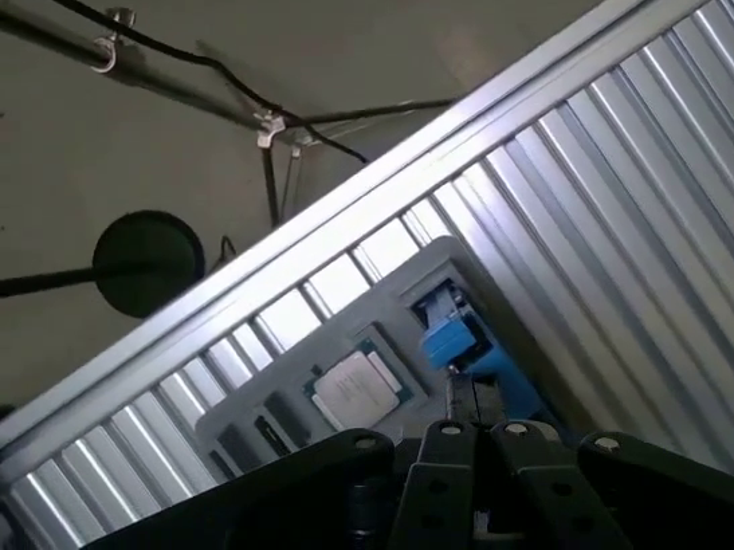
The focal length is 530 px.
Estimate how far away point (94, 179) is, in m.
1.166
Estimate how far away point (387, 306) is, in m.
0.332
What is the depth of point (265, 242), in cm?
34.0
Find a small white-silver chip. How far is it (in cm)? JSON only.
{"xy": [356, 396], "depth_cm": 32.0}
